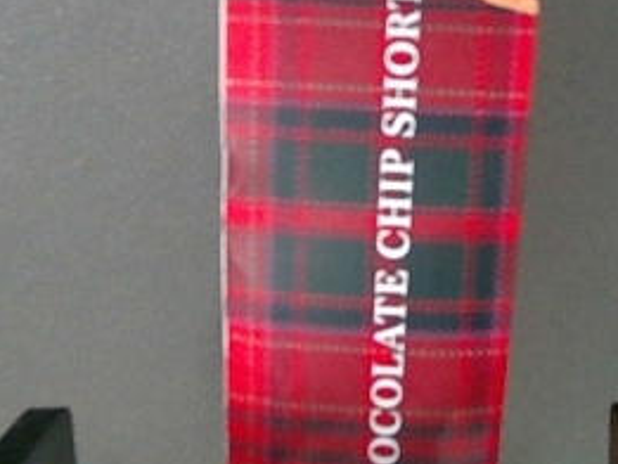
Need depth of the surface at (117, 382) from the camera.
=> About 22.8 cm from the camera.
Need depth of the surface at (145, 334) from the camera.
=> About 22.3 cm from the camera.
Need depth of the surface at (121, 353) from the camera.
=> About 22.5 cm from the camera.
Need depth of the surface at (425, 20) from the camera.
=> About 11.0 cm from the camera.
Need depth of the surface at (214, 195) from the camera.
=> About 21.0 cm from the camera.
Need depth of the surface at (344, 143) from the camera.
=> About 11.5 cm from the camera.
